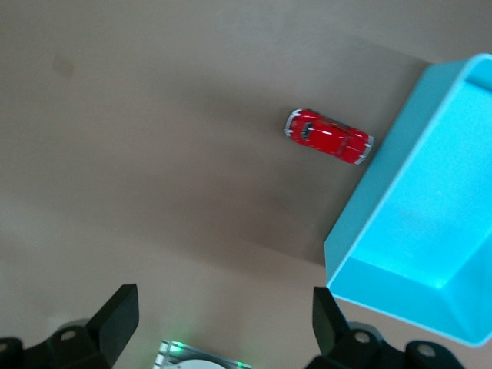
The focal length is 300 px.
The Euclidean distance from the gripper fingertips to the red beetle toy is 27.3 cm.
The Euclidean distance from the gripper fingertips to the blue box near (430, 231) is 41.1 cm.
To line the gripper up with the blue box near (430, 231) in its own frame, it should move 29.5 cm to the right and 4.3 cm down.
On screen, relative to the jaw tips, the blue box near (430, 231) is higher.
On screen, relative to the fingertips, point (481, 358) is lower.
